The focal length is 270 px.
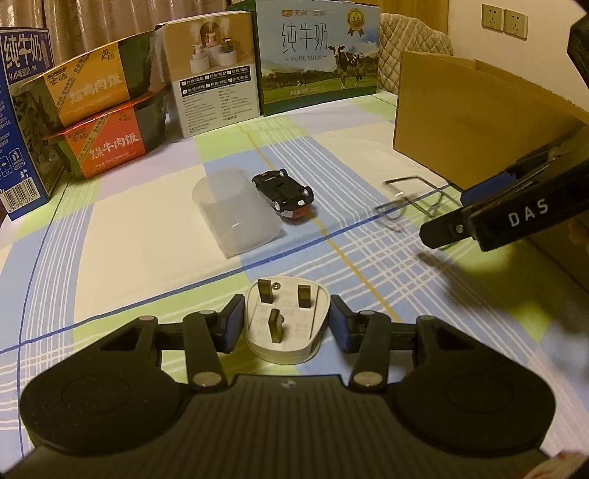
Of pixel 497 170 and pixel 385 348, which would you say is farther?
pixel 497 170

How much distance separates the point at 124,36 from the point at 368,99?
45.46 inches

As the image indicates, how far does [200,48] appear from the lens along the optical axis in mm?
305

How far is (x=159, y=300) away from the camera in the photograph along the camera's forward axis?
0.577 ft

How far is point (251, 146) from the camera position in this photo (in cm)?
34.0

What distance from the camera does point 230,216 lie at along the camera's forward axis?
0.758ft

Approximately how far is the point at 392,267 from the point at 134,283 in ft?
0.642

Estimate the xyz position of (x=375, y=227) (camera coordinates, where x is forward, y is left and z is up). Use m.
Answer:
(0.221, -0.072, 0.005)

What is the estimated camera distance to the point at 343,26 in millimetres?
379

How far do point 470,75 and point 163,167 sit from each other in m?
0.357

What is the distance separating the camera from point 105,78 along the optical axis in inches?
9.47

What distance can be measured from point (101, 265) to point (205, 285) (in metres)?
0.106

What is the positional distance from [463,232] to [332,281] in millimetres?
95

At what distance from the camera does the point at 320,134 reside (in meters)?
0.357

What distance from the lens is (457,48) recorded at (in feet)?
2.169

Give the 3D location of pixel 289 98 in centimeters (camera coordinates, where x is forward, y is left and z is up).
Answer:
(42.3, -0.3, 22.6)

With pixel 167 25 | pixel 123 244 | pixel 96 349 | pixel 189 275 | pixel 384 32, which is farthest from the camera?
pixel 384 32

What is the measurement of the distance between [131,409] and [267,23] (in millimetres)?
446

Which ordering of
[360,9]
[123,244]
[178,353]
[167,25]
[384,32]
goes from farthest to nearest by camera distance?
[384,32]
[360,9]
[167,25]
[123,244]
[178,353]

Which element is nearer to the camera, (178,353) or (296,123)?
(178,353)

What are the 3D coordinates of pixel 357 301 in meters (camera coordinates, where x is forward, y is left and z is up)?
(0.171, -0.045, -0.044)

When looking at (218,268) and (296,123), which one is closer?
(218,268)

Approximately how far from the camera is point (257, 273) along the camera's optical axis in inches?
7.59
